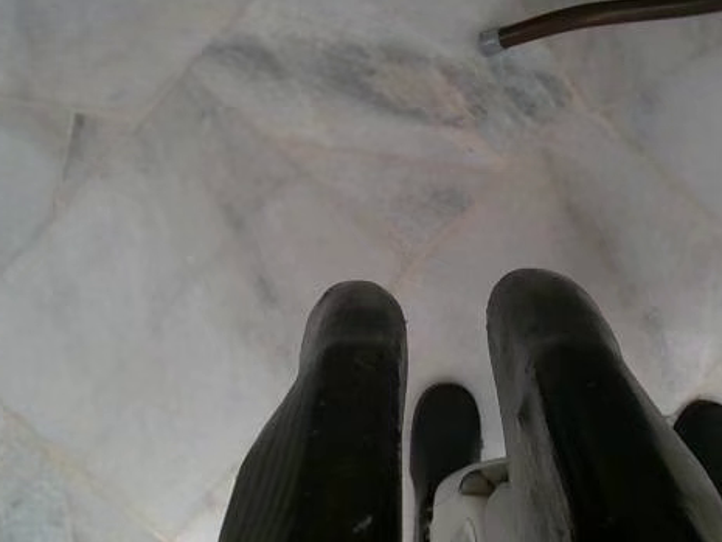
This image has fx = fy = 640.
| dist the pale marble floor at (138,143) to the surface at (2,381) | 0.279 m |
| direct distance the surface at (16,39)–the surface at (56,418) | 0.396 m |
| the pale marble floor at (138,143) observed depth | 0.675 m |
| point-to-point distance the surface at (314,258)–the surface at (27,114) | 0.336 m |
| distance camera to the surface at (16,39) | 0.690 m |
| the surface at (56,418) camera range | 0.662 m |
| the surface at (274,13)–the surface at (468,38) distance | 0.204 m |
| estimated depth of the surface at (274,13) | 0.673 m |
